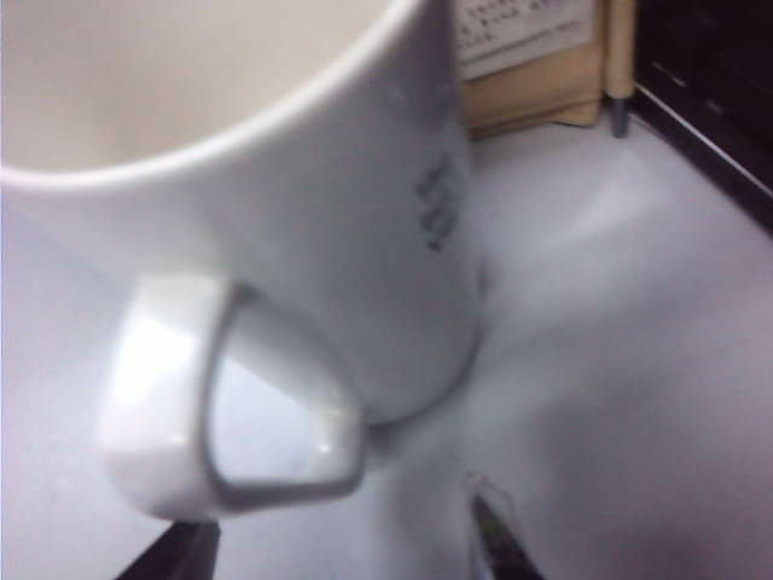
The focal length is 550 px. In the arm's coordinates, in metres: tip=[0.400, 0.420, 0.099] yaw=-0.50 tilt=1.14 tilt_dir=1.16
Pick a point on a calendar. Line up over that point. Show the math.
Calendar: at (500, 33)
Going straight down, the gripper lands at: (411, 559)
Error right in the image: about 0.039 m
Error up in the image: about 0.150 m
Image right, in the arm's axes = (cos(yaw), sin(yaw)) = (cos(-0.50), sin(-0.50)) = (0.878, -0.479)
Image up, in the arm's axes = (-sin(yaw), cos(yaw)) = (0.479, 0.878)
Move = error right * image right + error up * image up = 0.039 * (0.878, -0.479) + 0.150 * (0.479, 0.878) = (0.106, 0.113) m
Goal = tip + move = (0.400, 0.420) + (0.106, 0.113) = (0.506, 0.533) m
Length of the move = sqrt(0.106^2 + 0.113^2) = 0.155 m
Already lined up (within 0.02 m)? 0.155 >= 0.02, so no
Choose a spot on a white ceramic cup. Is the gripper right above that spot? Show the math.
White ceramic cup: at (291, 241)
Going straight down, the gripper lands at: (411, 559)
Error right in the image: about 0.002 m
Error up in the image: about 0.028 m
Image right, in the arm's axes = (cos(yaw), sin(yaw)) = (cos(-0.50), sin(-0.50)) = (0.878, -0.479)
Image up, in the arm's axes = (-sin(yaw), cos(yaw)) = (0.479, 0.878)
Move = error right * image right + error up * image up = 0.002 * (0.878, -0.479) + 0.028 * (0.479, 0.878) = (0.015, 0.024) m
Goal = tip + move = (0.400, 0.420) + (0.015, 0.024) = (0.415, 0.444) m
Length of the move = sqrt(0.015^2 + 0.024^2) = 0.028 m
Lined up (within 0.02 m)? 0.028 >= 0.02, so no
